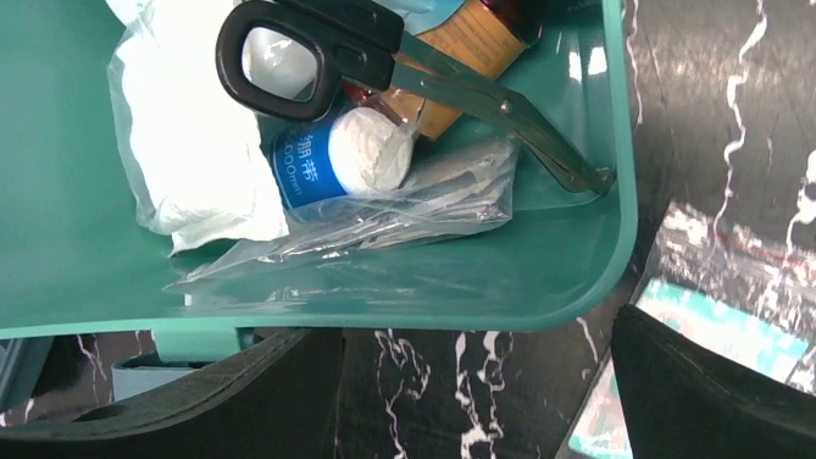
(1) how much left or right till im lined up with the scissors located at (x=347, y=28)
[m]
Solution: 0.034 metres left or so.
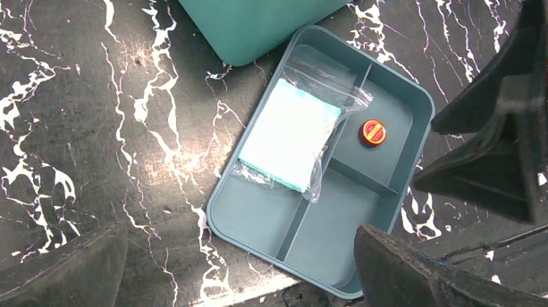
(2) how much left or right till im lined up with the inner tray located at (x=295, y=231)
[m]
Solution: 0.046 metres right or so.
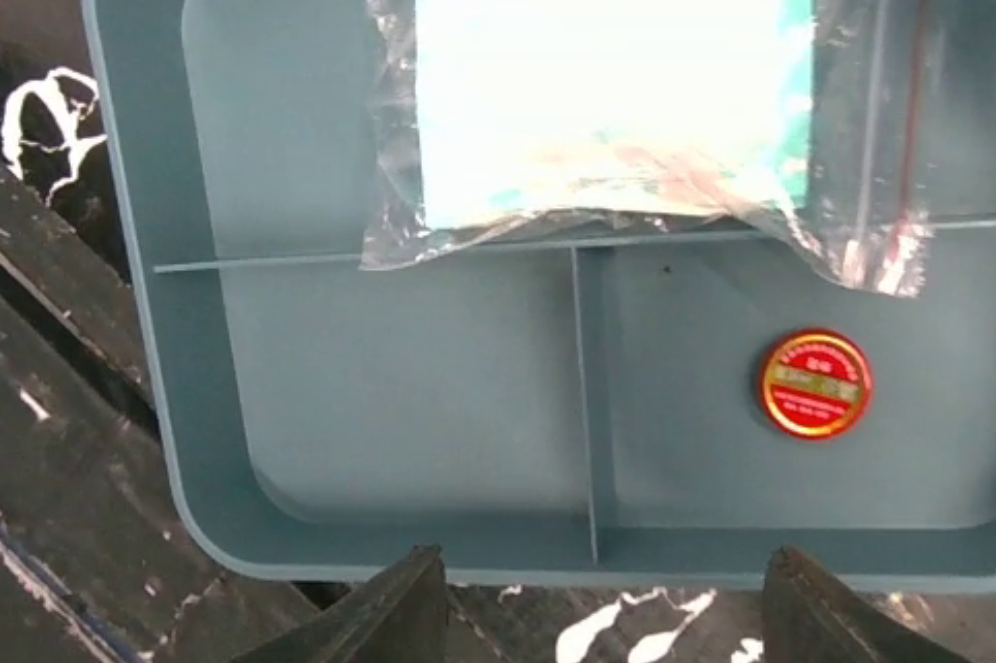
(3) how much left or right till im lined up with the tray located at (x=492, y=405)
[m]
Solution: 0.028 metres left or so.
